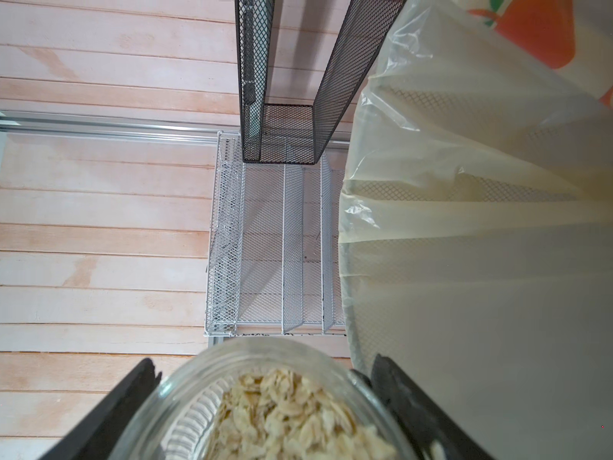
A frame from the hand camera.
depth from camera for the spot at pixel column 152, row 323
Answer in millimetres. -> Around 492 mm.
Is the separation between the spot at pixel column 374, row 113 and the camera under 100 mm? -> No
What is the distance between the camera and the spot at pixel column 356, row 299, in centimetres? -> I'd say 22.5 cm.
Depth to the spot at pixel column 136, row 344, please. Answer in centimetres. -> Approximately 47.9 cm.
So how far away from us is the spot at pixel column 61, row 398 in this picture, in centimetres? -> It's about 43.5 cm away.
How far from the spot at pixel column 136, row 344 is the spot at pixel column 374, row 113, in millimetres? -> The distance is about 570 mm.
